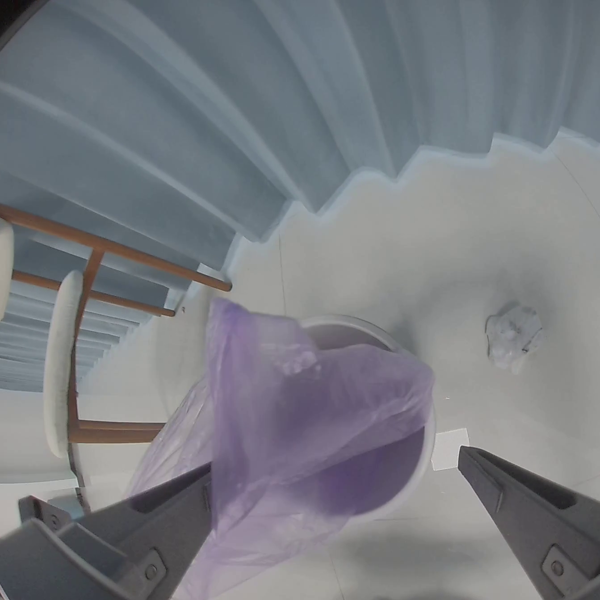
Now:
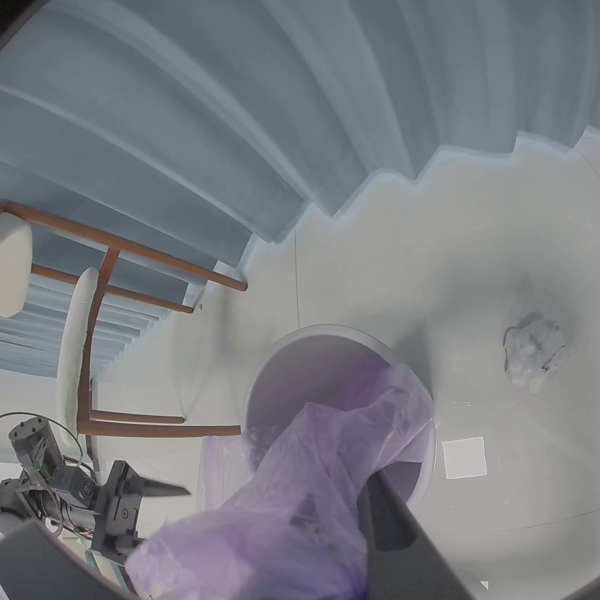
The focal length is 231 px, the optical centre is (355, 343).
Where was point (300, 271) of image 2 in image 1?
[285, 269]
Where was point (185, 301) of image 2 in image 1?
[166, 305]
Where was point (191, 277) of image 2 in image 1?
[173, 280]
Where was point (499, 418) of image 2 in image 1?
[485, 401]
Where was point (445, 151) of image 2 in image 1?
[425, 151]
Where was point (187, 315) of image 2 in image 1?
[169, 319]
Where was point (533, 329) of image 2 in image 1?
[512, 316]
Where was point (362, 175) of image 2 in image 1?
[345, 174]
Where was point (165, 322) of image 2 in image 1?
[146, 327]
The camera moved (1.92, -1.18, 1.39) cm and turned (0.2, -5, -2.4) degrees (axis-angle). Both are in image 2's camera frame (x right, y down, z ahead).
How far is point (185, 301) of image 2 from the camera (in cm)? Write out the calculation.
Same point in image 1: (166, 305)
Lens distortion: too large to triangulate
Estimated depth ≈ 83.1 cm
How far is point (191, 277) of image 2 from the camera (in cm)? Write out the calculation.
Same point in image 1: (173, 280)
Lens distortion: too large to triangulate
Estimated depth ≈ 67.0 cm
